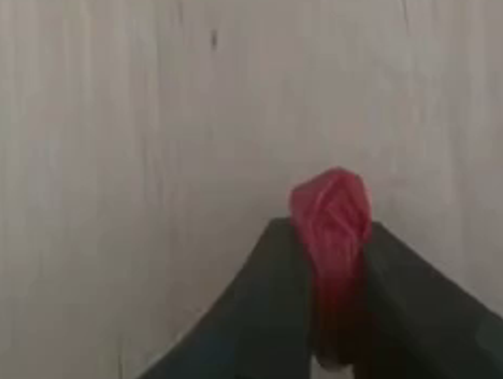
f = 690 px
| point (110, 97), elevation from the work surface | 0.000 meters. |
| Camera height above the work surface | 0.116 meters. |
